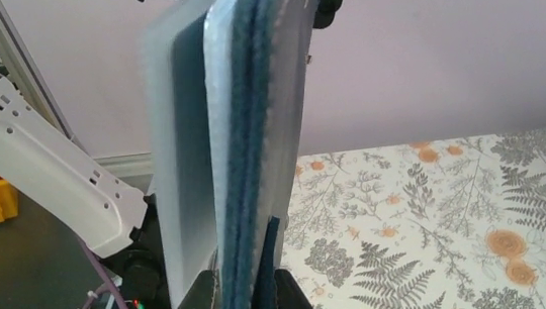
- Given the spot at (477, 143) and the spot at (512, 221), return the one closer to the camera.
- The spot at (512, 221) is closer to the camera.
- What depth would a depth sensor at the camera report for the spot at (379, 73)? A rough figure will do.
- It's roughly 658 mm from the lens.
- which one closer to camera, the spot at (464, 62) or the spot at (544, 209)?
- The nearer one is the spot at (544, 209).
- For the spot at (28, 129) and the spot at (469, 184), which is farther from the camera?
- The spot at (469, 184) is deeper.
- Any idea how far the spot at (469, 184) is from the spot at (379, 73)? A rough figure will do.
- About 200 mm.
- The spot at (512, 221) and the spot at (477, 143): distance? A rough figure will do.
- 153 mm or so.
